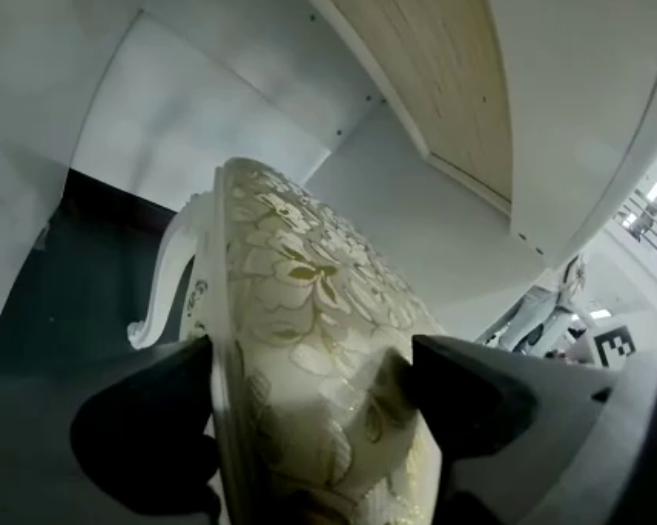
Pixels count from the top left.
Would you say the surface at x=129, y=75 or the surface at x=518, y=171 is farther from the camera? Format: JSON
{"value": "surface at x=129, y=75"}
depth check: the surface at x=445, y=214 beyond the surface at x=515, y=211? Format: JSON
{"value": true}
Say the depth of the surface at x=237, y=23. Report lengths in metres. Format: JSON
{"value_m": 0.293}
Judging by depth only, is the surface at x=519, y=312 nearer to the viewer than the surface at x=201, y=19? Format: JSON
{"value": false}
